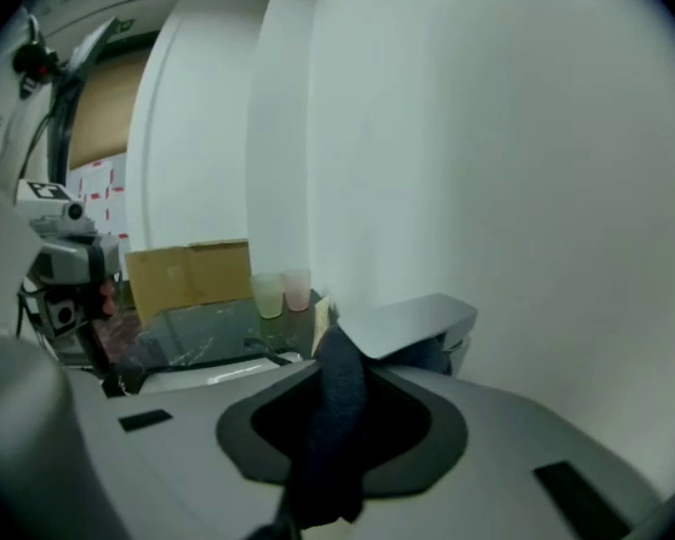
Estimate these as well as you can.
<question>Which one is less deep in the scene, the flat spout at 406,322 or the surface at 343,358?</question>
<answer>The surface at 343,358</answer>
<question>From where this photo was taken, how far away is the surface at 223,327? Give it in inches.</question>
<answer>15.2 inches</answer>
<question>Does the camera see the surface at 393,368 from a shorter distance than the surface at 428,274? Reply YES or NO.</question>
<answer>YES</answer>
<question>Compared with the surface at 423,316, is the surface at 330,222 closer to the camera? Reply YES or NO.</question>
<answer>NO</answer>
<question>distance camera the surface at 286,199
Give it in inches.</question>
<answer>22.1 inches</answer>
